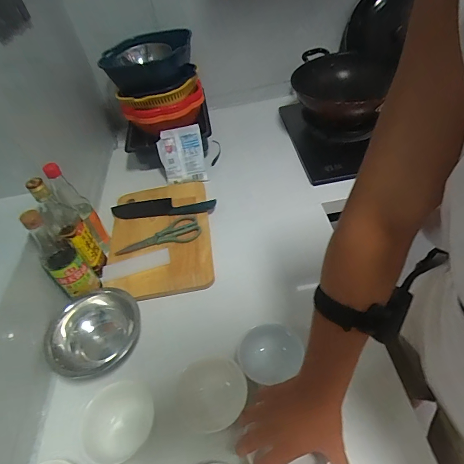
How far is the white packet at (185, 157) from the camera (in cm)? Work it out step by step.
Edges: (176, 128), (186, 182)
Physical span across the view ≈ 15.2 cm
Apparent span = sqrt((186 - 176)^2 + (182 - 128)^2) = 55 px
Focal length ≈ 340 px
Depth = focal length * physical span / apparent span = 340 * 15.2 / 55 = 94.0 cm
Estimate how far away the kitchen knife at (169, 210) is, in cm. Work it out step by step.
Edges: (111, 212), (216, 203)
Physical span across the view ≈ 27.4 cm
Apparent span = sqrt((216 - 111)^2 + (212 - 203)^2) = 105 px
Depth = focal length * physical span / apparent span = 340 * 27.4 / 105 = 88.7 cm
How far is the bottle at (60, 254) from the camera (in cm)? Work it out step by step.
Edges: (21, 213), (87, 293)
Physical span across the view ≈ 19.6 cm
Apparent span = sqrt((87 - 21)^2 + (293 - 213)^2) = 104 px
Depth = focal length * physical span / apparent span = 340 * 19.6 / 104 = 64.1 cm
